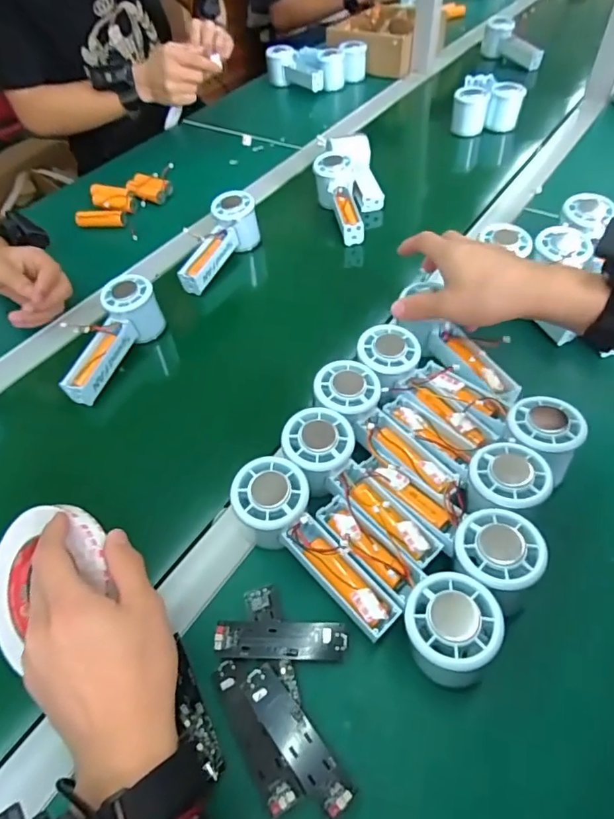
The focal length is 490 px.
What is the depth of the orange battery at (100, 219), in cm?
73.1
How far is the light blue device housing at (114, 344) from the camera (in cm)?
54.3
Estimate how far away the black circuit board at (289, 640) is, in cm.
34.6
